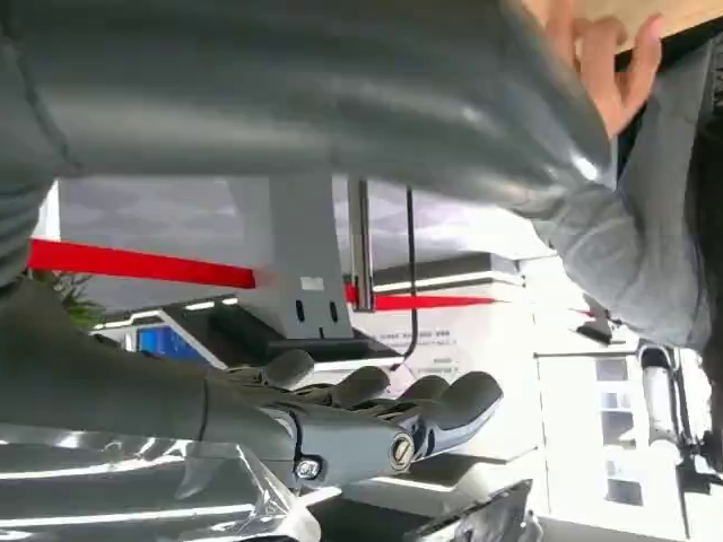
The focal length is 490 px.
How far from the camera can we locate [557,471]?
433.6 cm

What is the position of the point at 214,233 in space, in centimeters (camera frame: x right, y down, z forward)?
(-108.9, -27.9, 358.9)

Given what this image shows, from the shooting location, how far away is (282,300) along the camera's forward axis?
1010 millimetres

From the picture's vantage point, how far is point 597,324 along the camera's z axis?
3.05 metres

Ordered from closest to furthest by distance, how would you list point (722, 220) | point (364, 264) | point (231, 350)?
1. point (722, 220)
2. point (231, 350)
3. point (364, 264)

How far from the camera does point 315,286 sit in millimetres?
1070

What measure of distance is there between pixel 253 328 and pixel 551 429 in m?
4.23

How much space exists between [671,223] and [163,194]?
279.8cm

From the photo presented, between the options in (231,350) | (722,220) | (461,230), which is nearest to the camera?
(722,220)

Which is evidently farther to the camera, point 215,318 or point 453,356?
point 453,356

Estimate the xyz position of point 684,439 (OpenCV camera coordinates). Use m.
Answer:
(0.982, 0.515, 1.491)

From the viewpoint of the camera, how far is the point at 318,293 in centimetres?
107.0

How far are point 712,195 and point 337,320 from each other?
0.73 metres

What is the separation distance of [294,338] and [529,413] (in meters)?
4.19

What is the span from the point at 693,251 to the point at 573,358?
4.31 m

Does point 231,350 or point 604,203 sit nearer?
point 604,203

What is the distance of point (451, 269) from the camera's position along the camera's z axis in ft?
16.22

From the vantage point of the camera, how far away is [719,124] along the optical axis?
1.784ft

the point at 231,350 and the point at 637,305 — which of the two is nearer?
the point at 637,305

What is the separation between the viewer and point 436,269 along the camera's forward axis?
4.94m

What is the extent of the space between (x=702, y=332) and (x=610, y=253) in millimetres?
138

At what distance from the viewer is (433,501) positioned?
349.0 centimetres

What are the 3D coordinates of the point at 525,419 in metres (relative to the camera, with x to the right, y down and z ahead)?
(1.548, 1.403, 4.617)
